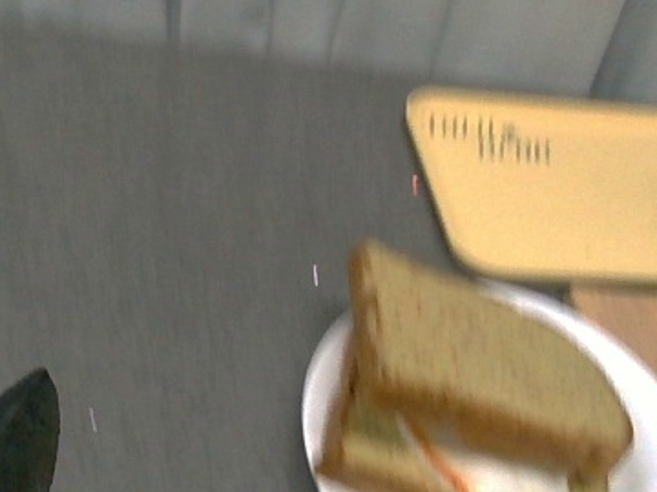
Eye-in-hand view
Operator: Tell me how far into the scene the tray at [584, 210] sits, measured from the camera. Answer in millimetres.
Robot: About 577 mm
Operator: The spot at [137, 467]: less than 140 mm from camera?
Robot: No
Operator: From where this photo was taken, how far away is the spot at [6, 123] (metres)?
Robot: About 0.545 m
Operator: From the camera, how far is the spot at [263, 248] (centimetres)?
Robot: About 47.9 cm
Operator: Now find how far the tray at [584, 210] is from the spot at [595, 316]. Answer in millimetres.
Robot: About 136 mm
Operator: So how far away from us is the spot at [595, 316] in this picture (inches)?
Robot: About 18.3 in
